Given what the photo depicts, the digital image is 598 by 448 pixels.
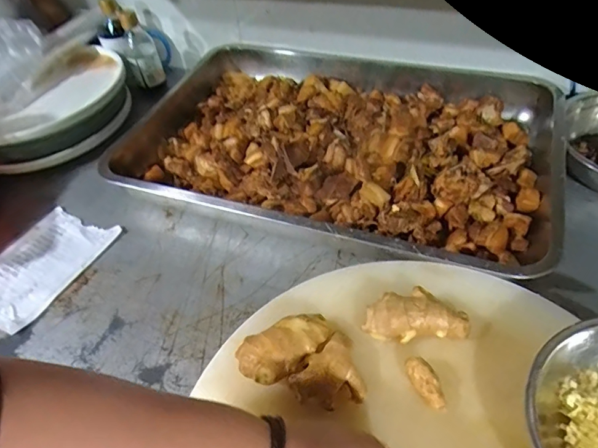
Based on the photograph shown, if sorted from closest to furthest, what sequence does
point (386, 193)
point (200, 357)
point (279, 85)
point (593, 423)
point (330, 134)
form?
point (593, 423), point (200, 357), point (386, 193), point (330, 134), point (279, 85)

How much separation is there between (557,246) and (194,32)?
0.715 m

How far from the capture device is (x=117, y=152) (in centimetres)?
63.2

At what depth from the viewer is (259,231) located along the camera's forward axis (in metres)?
0.583

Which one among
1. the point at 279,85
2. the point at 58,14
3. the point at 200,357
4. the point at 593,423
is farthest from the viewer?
the point at 58,14

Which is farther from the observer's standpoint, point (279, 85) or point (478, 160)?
point (279, 85)

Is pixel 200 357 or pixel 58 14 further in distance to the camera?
pixel 58 14

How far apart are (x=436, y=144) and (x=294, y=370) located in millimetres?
365

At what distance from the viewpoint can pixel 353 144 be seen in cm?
62.4

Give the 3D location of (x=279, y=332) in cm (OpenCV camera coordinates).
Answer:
(-1.7, 9.7, 38.6)

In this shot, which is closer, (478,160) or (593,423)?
(593,423)

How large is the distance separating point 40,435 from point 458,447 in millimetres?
303

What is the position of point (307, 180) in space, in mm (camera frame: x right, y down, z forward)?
(12, -58, 577)

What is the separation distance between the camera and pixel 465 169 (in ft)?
1.745

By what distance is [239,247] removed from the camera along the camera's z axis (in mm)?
569

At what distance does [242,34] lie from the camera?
2.560 ft

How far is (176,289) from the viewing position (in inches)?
20.86

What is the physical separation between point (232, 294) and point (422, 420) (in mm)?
257

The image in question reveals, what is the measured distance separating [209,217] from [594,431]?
1.574 feet

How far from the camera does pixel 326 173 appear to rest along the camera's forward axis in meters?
0.575

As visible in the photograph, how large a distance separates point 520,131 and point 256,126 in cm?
39.5

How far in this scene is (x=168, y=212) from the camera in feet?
2.045

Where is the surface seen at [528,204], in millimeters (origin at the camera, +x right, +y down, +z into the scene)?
(280, -24, 528)
